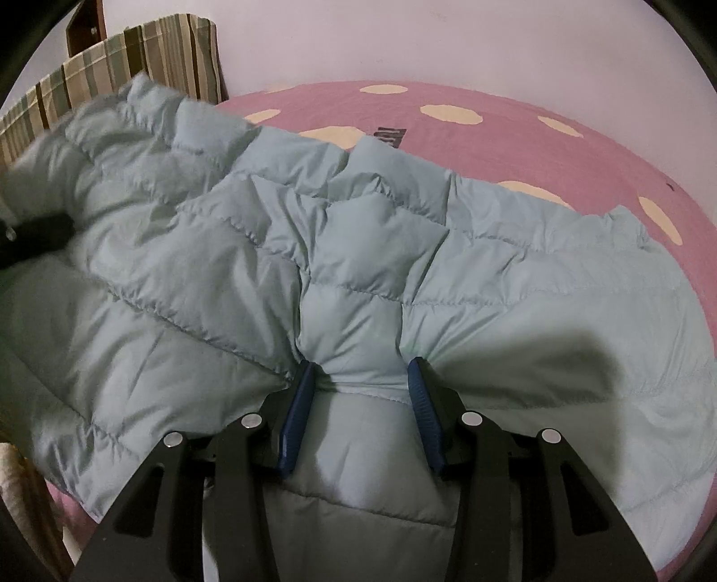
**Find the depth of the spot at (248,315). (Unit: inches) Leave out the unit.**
5.3

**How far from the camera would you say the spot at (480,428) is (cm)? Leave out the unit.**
7.2

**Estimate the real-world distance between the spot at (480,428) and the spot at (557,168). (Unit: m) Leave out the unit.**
0.366

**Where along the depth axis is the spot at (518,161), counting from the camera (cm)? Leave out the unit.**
28.0

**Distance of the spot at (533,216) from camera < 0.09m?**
no

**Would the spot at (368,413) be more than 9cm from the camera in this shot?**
yes

